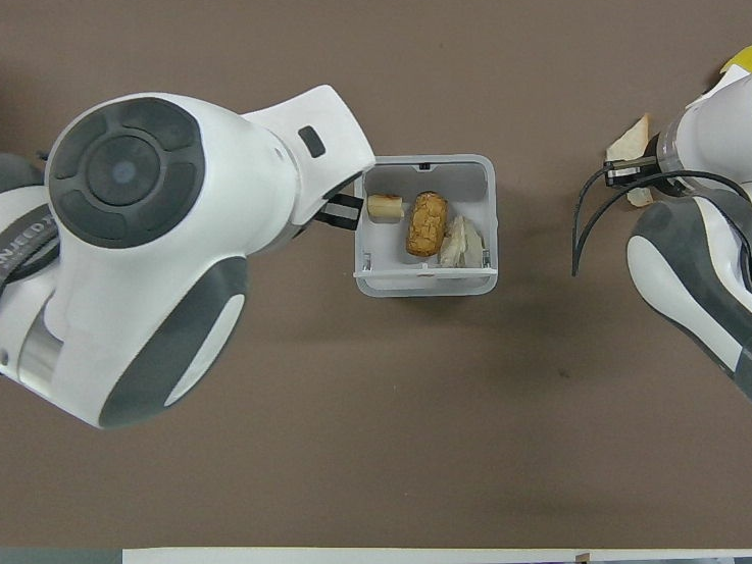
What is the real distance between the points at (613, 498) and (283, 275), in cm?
47.0
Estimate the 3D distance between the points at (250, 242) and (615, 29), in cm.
64.6
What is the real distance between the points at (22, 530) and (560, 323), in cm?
67.1
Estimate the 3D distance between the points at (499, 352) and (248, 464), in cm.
32.2
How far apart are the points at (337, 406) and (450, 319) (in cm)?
17.0
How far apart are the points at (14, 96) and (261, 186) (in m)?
0.688
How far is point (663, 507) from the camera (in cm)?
81.4
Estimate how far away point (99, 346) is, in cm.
33.0
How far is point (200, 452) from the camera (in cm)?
82.0
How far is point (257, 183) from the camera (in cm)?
35.3
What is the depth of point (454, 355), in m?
0.838
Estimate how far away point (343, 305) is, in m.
0.843
